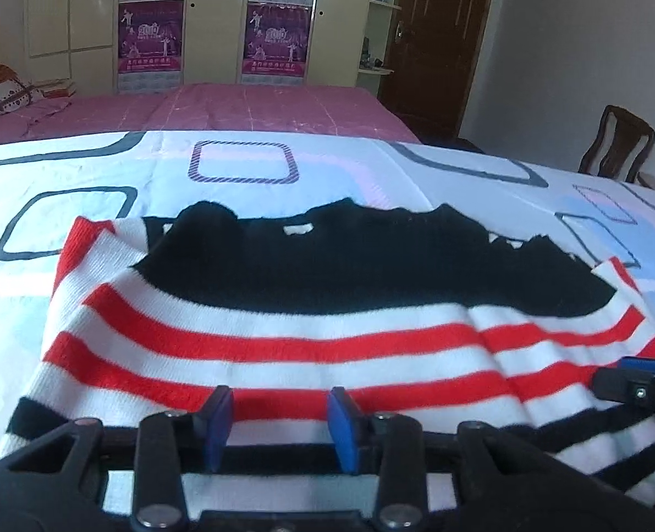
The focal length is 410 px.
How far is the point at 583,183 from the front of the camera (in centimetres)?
63.4

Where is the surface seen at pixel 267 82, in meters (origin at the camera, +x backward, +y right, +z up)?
(-2.345, -0.346, 1.148)

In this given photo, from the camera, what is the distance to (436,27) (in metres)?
2.809

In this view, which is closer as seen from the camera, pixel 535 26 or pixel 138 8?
pixel 138 8

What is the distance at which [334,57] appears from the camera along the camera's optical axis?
2.371 metres

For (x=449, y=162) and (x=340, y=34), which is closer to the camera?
(x=449, y=162)

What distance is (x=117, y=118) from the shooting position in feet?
4.359

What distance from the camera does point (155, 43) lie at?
1.989 m

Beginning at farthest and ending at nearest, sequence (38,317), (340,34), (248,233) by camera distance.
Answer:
(340,34) > (248,233) > (38,317)

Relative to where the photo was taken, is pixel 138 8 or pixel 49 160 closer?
pixel 49 160

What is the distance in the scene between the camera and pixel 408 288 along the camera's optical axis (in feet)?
0.804

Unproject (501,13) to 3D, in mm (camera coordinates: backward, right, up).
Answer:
(-2765, 1531, 2168)

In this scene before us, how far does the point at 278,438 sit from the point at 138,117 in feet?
4.945

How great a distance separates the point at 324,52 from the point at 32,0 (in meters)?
1.857

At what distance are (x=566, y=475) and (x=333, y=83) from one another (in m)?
2.705

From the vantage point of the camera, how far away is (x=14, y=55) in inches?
60.25

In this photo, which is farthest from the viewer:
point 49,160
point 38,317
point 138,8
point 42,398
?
point 138,8

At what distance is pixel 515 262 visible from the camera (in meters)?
0.320

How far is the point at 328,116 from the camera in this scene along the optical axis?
4.760ft

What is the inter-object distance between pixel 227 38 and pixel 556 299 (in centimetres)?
240.9

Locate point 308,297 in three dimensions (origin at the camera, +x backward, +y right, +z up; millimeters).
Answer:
(-224, -10, -17)

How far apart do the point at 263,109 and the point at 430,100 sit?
223.2 centimetres

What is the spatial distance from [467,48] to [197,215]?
11.555ft
